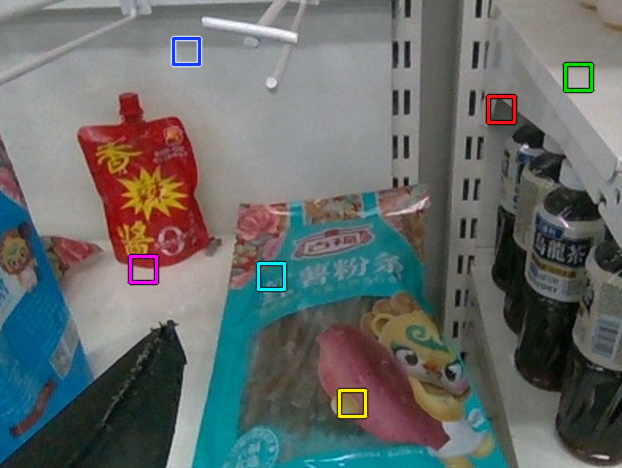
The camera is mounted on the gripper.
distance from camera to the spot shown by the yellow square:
43cm.
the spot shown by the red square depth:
62cm.
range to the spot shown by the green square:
38cm.
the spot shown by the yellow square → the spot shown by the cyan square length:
19cm.
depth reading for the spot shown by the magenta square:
67cm.
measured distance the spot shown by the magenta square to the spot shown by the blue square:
22cm.
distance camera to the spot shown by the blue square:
61cm.
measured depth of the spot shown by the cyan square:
60cm.
